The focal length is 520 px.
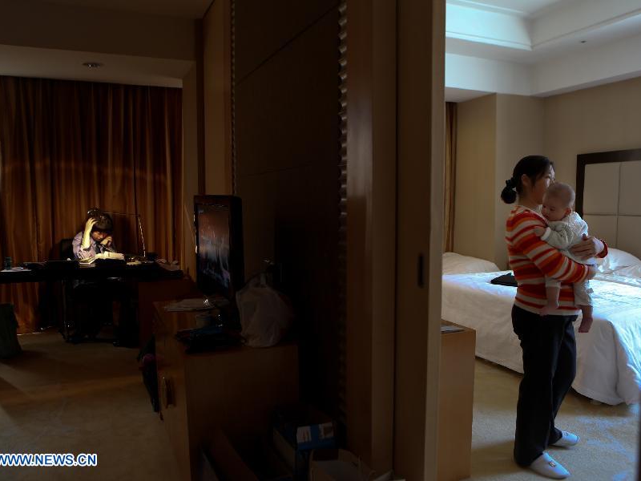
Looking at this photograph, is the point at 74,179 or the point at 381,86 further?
the point at 74,179

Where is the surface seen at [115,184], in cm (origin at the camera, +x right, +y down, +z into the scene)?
(-199, -54, 510)

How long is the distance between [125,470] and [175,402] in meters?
0.47

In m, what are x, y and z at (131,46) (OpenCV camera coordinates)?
(-1.39, -1.43, 3.89)

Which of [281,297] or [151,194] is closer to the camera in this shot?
[281,297]

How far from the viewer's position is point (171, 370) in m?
2.29

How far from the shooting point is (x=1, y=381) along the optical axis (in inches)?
140

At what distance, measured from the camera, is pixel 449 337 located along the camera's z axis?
203cm

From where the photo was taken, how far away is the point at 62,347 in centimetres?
442

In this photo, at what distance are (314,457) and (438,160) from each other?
3.47 ft

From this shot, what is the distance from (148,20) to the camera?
3.94 metres

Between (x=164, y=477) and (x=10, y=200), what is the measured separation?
3537 millimetres

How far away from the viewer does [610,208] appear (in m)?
4.68

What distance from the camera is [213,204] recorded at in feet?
8.45

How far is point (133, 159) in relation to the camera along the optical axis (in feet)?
16.8

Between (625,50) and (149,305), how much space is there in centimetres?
439

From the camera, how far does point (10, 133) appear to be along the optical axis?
4.74 meters

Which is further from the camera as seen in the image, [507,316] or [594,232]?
[594,232]

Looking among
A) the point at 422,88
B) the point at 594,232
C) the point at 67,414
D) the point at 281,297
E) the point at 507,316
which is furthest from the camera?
the point at 594,232

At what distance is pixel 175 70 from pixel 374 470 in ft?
12.3

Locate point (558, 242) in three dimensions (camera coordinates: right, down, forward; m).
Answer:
(1.02, 0.01, 2.20)

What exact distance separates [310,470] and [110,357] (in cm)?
297

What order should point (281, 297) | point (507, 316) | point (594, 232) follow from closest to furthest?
1. point (281, 297)
2. point (507, 316)
3. point (594, 232)
